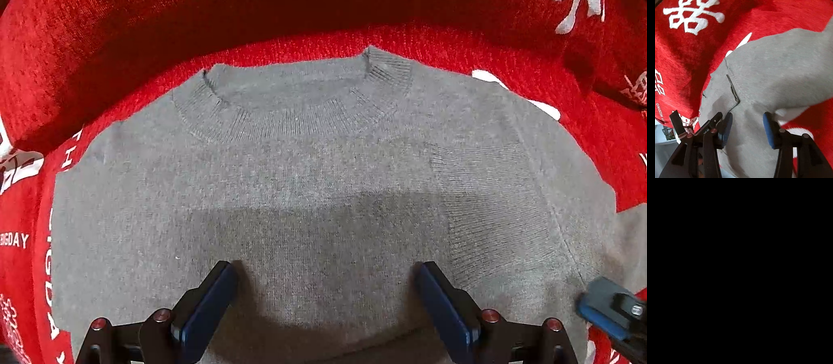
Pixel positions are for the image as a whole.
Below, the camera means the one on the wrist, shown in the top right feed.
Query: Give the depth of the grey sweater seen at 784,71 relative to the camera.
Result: about 0.118 m
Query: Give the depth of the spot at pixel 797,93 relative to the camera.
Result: about 0.102 m
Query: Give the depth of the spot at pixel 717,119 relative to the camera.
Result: about 0.201 m
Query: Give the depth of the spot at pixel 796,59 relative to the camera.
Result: about 0.105 m
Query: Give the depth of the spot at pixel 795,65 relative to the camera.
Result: about 0.106 m
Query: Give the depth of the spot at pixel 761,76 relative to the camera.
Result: about 0.149 m
